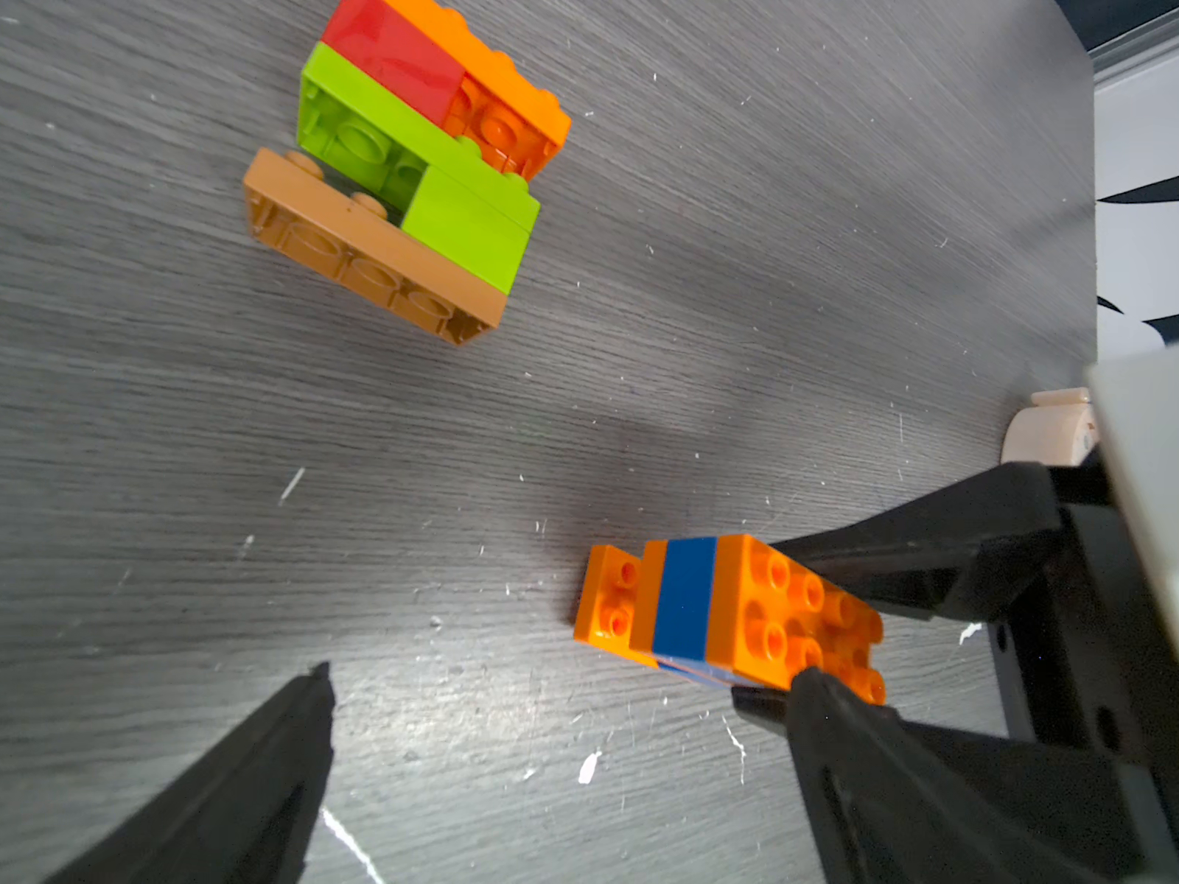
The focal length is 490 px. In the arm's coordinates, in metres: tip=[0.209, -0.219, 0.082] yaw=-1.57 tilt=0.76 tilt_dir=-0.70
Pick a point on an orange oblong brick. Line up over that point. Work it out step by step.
Orange oblong brick: pixel (331, 231)
Spot straight below the gripper: (433, 618)
Error right in the image: about -0.037 m
Error up in the image: about 0.095 m
Image right, in the arm's axes = (cos(yaw), sin(yaw)) = (cos(-1.57), sin(-1.57)) = (0.001, -1.000)
Image up, in the arm's axes = (-sin(yaw), cos(yaw)) = (1.000, 0.001)
Move = error right * image right + error up * image up = -0.037 * (0.001, -1.000) + 0.095 * (1.000, 0.001) = (0.095, 0.037) m
New position = tip + move = (0.209, -0.219) + (0.095, 0.037) = (0.304, -0.182) m
Length of the move = sqrt(0.095^2 + 0.037^2) = 0.102 m
Lined up already (within 0.02 m)? 0.102 >= 0.02, so no
